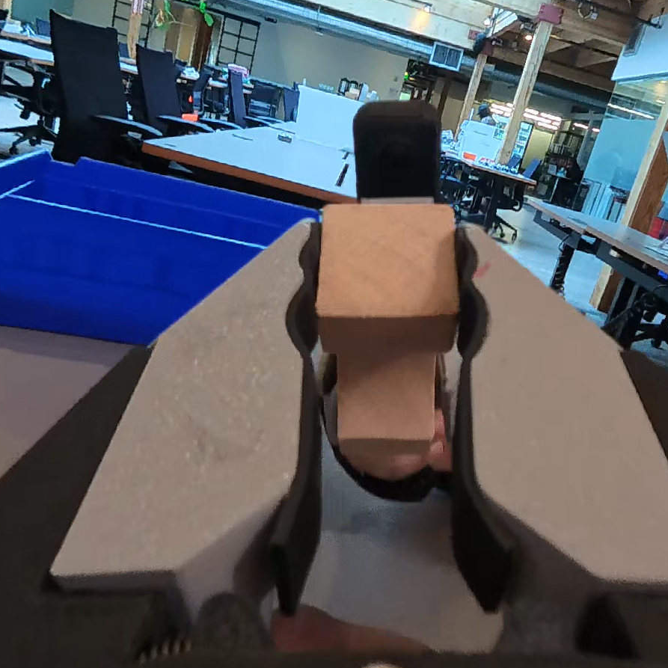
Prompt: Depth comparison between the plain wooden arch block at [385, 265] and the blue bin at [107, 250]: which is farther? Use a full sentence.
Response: Given the plain wooden arch block at [385, 265] and the blue bin at [107, 250], the farther one from the lens is the blue bin.

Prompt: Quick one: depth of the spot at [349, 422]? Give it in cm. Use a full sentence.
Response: The image puts the spot at [349, 422] at a depth of 14.2 cm.

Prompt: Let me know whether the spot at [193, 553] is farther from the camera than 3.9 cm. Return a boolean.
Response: true

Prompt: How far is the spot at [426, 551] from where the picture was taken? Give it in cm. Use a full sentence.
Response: Along the camera's viewing axis, the spot at [426, 551] is 34.4 cm out.

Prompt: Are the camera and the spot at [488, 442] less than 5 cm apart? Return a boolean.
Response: false

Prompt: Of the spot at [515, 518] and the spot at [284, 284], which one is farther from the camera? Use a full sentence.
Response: Checking the spot at [284, 284] against the spot at [515, 518], the farther from the camera turns out to be the spot at [284, 284].

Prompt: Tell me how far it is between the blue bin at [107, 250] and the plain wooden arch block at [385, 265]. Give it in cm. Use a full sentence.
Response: Taking depth into account, the blue bin at [107, 250] and the plain wooden arch block at [385, 265] are 37.2 cm apart.

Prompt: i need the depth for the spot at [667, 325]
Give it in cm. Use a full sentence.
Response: The camera sees the spot at [667, 325] at a depth of 356.0 cm.

